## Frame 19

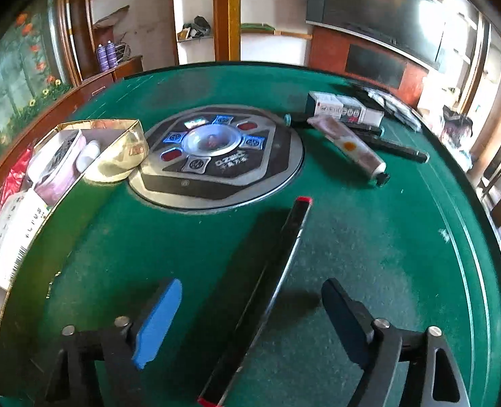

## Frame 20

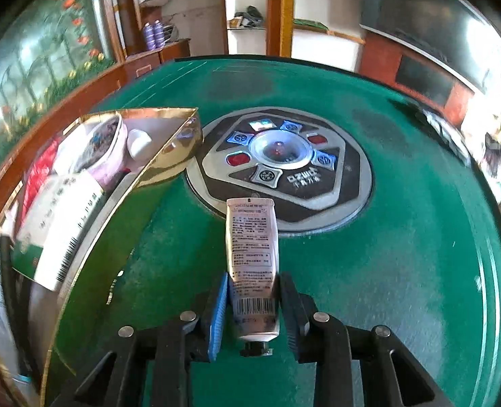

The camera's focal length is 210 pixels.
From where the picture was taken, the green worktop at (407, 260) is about 5.1 in away.
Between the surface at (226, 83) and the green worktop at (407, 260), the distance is 14.6 in.
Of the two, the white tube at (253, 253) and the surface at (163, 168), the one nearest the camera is the white tube at (253, 253).
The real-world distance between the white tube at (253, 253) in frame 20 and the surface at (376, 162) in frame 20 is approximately 7.1 in.
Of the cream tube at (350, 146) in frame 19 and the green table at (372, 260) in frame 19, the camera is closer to the green table.
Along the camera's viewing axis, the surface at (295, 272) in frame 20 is 5.1 in out.
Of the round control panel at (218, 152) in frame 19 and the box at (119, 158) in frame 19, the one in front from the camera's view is the box.
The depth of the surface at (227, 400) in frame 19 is 2.9 in.
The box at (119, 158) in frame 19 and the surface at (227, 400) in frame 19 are 8.1 in apart.
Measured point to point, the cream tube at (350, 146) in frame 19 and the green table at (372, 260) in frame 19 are 4.6 in apart.
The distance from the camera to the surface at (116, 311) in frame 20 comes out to 4.3 in.
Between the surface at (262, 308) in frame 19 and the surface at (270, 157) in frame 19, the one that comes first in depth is the surface at (262, 308) in frame 19.
